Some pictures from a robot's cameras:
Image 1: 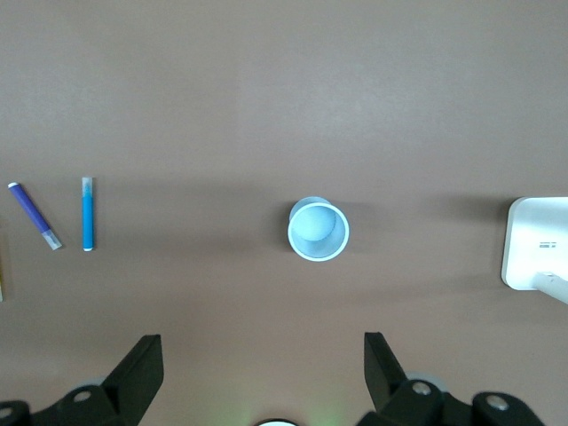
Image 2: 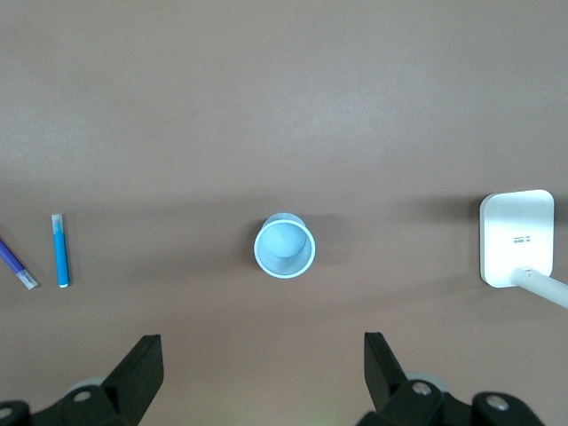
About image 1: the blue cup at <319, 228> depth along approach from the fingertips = 43.2 cm
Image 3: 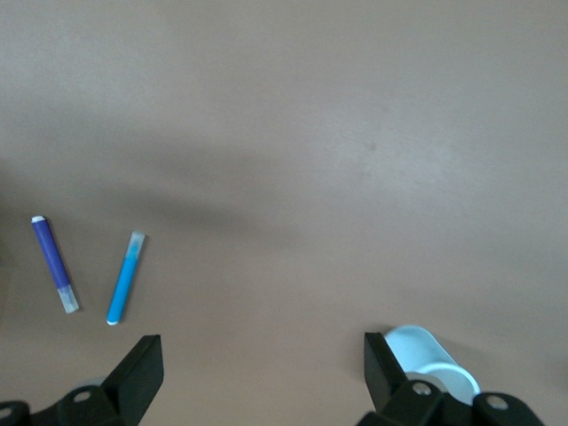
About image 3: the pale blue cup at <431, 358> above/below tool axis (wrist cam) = 12.9 cm down
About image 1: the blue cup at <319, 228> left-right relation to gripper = right
